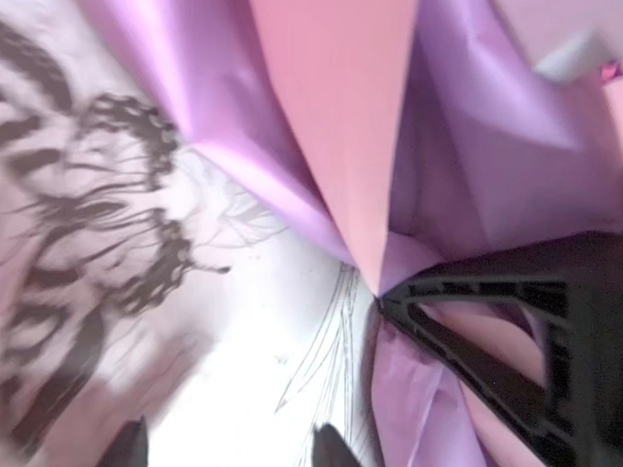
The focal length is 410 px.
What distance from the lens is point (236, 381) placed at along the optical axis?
123mm

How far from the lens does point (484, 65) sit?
10.8cm

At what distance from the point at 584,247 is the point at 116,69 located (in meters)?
0.125

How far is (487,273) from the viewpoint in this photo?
0.133 metres

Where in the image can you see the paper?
(237,44)

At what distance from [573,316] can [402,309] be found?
64mm

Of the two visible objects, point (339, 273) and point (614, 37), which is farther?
point (339, 273)

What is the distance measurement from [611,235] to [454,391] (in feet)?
0.241

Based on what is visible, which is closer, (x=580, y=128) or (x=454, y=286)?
(x=580, y=128)

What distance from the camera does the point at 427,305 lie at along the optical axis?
0.165 metres

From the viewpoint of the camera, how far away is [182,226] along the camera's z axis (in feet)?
0.357

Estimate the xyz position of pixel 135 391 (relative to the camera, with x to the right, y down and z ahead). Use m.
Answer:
(-0.044, 0.037, 0.098)

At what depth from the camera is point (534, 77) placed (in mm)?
108

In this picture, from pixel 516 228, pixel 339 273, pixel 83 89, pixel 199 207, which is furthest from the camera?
pixel 339 273

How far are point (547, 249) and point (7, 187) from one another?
0.136 meters

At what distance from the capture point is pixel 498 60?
0.352ft

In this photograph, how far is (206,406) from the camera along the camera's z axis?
114 millimetres

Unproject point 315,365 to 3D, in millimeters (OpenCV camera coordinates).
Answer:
(0, 43, 151)
